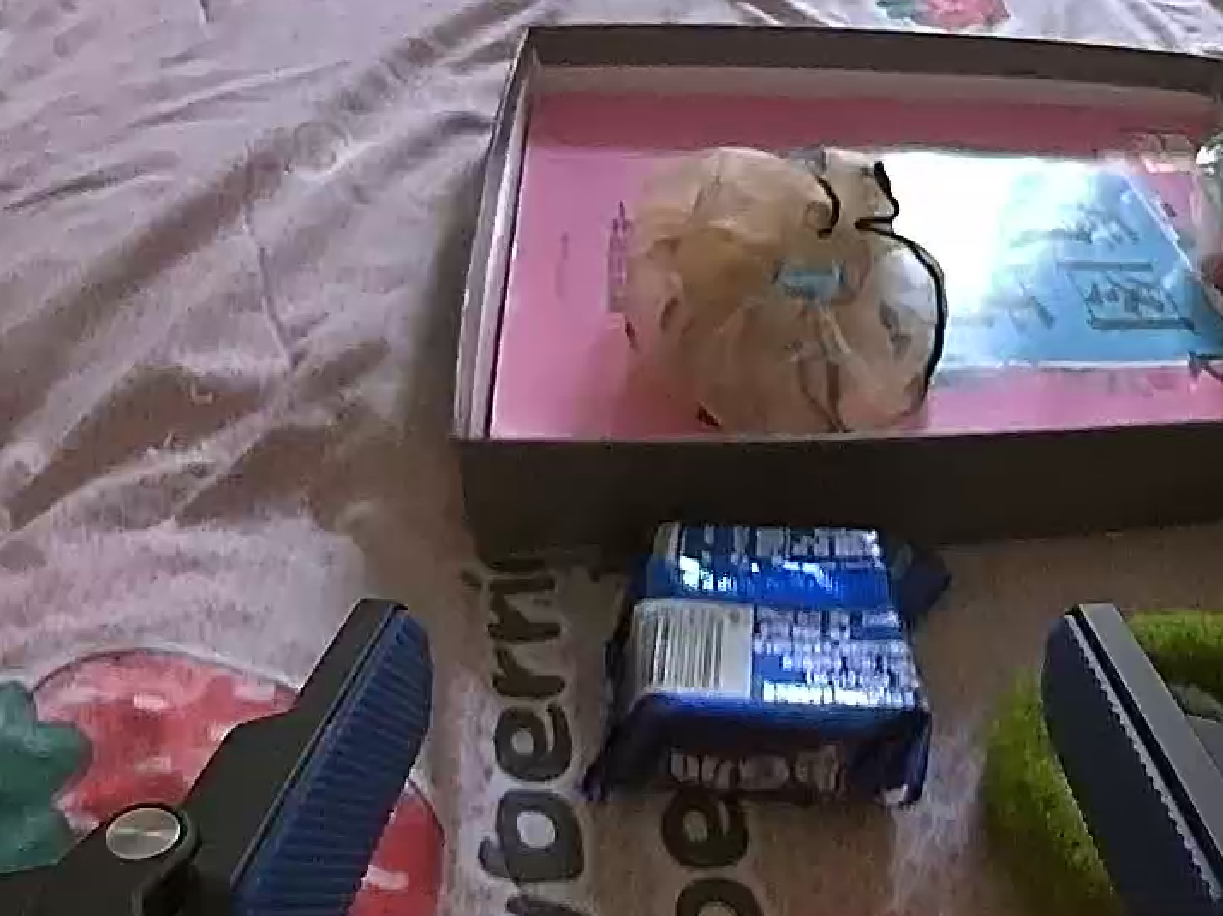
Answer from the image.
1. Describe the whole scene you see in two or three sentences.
A pale, wrinkled cloth printed with strawberries and dark lettering covers the surface, and a shiny blue packet with a barcode lies on it between my gripper jaws. Behind the packet is a shallow, dark-sided box with a pink interior, holding a see-through bundle with a dark cord and a flat blue and white item. Something fuzzy and green is partly visible by the right jaw.
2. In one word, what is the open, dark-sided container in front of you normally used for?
Storage
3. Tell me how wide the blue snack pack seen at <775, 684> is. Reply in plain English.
The real width of the blue snack pack seen at <775, 684> is roughly 0.058 meters.
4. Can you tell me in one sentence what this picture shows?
It shows my open gripper jaws on either side of a small blue packet, with a shallow open box behind it on a wrinkled printed cloth.
